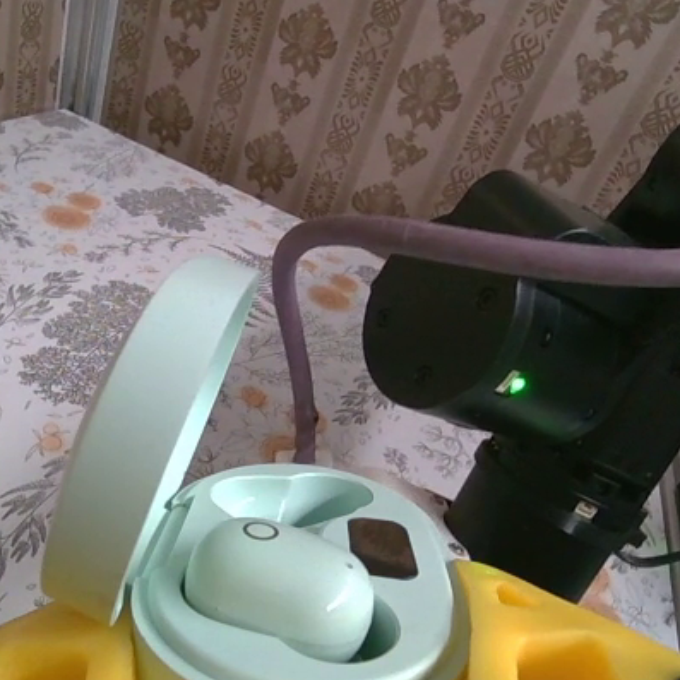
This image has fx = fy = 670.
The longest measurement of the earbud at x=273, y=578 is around 2 cm.
